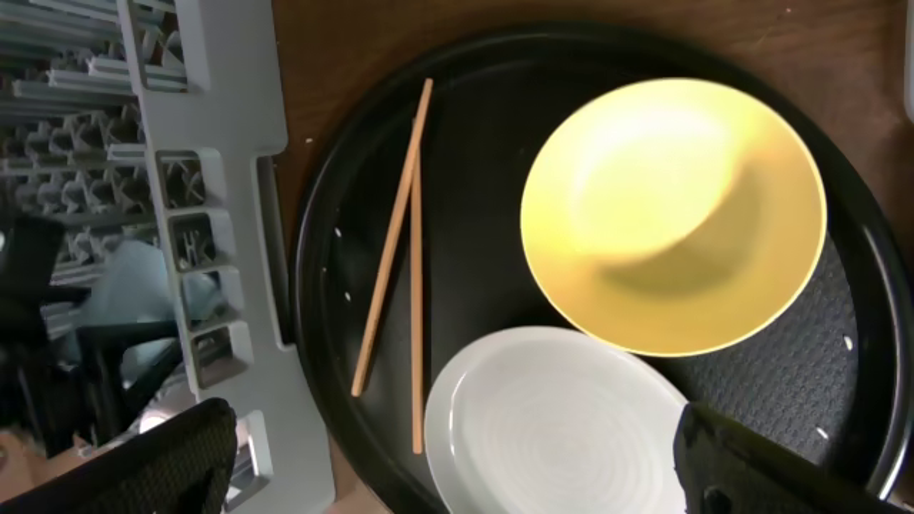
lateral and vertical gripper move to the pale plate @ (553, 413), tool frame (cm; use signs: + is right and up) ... +6.2, -13.8
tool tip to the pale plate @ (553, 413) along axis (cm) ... 15.0
